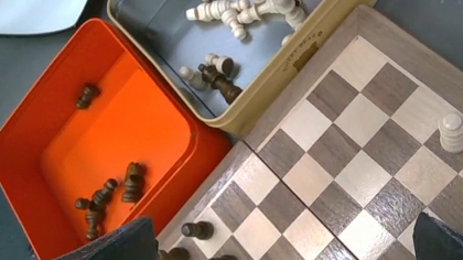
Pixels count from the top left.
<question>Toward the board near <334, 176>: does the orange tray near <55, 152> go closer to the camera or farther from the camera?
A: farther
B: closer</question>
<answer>B: closer</answer>
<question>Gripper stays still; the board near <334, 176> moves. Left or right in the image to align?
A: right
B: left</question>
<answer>B: left</answer>
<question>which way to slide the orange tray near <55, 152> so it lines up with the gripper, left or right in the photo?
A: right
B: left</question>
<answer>A: right</answer>
